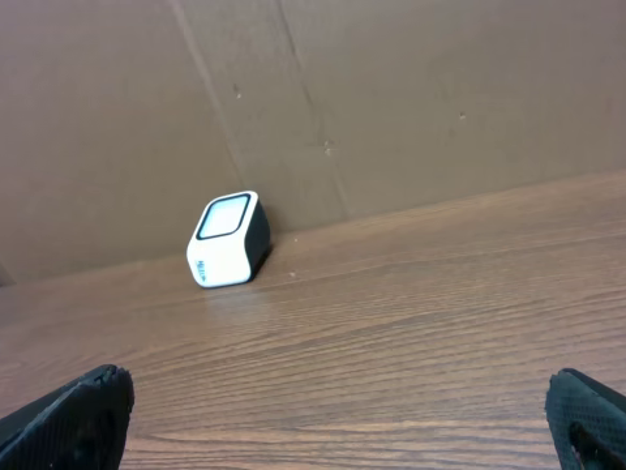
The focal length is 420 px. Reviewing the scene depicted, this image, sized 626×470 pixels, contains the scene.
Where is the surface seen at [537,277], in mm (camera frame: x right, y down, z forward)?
(216, 41, 389)

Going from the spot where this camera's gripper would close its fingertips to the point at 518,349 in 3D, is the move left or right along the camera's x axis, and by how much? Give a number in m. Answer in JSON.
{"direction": "right", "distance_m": 0.156}

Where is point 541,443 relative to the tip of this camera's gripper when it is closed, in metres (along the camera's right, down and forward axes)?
(0.135, 0.095, 0.157)

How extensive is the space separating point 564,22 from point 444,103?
162mm

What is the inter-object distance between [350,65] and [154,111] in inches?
12.28

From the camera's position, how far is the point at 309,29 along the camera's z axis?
54.9 centimetres

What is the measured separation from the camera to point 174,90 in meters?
0.640

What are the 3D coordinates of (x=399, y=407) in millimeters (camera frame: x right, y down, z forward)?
(66, 130, 313)

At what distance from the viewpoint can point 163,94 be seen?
64.8 cm

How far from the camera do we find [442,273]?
0.448m

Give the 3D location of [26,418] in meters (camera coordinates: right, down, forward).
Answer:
(-0.045, 0.029, 0.070)

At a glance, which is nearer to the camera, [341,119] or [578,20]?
[578,20]

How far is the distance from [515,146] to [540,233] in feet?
0.496

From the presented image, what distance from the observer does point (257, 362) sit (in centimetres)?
42.0

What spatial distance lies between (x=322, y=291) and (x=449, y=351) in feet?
0.607

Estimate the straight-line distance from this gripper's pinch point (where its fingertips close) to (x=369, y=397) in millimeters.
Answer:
258

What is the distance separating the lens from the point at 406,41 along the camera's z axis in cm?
52.5

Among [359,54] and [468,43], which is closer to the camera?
[468,43]

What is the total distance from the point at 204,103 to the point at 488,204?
1.422 ft

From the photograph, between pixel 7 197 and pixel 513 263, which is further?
pixel 7 197

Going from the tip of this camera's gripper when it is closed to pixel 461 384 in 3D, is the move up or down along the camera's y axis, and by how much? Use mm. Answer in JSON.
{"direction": "down", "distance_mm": 79}

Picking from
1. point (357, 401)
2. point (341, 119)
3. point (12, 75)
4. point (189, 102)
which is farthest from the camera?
point (12, 75)

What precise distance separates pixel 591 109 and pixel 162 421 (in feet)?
1.958

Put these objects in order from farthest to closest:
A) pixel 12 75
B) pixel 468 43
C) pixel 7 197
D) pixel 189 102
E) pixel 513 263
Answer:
pixel 7 197, pixel 12 75, pixel 189 102, pixel 468 43, pixel 513 263

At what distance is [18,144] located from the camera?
2.511 ft

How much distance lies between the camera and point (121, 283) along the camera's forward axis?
0.730m

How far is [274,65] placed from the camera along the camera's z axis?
0.584m
